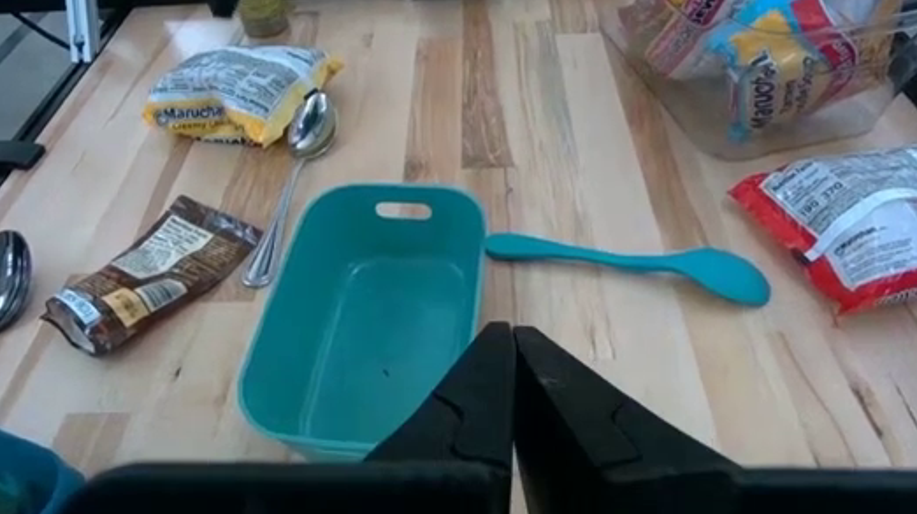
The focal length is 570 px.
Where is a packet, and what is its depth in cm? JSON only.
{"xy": [197, 242], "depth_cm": 39.1}
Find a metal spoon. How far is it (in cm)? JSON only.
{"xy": [313, 120], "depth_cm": 44.5}
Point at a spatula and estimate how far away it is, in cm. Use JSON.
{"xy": [715, 267], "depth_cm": 34.4}
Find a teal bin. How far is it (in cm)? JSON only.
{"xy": [368, 320], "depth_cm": 34.2}
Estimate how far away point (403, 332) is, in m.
0.336
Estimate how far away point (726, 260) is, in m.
0.347
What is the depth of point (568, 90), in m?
0.486
